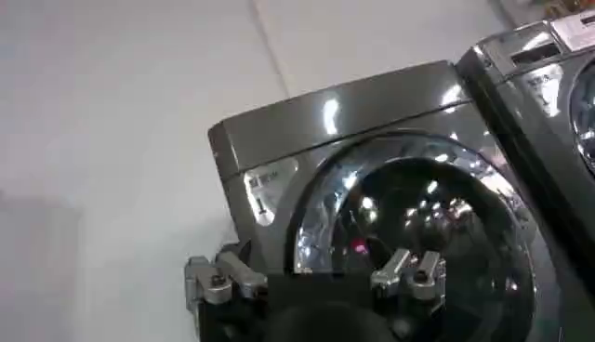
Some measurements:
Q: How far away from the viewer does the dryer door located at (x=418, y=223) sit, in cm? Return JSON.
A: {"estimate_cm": 69.1}
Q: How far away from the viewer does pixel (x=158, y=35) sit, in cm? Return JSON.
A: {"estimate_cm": 173.0}
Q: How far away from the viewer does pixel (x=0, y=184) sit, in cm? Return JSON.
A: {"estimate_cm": 138.5}
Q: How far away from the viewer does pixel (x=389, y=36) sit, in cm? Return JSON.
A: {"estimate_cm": 194.6}
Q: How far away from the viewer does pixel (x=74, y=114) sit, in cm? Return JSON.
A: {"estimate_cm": 152.3}
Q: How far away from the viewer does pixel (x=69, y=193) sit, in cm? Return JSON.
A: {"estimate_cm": 140.3}
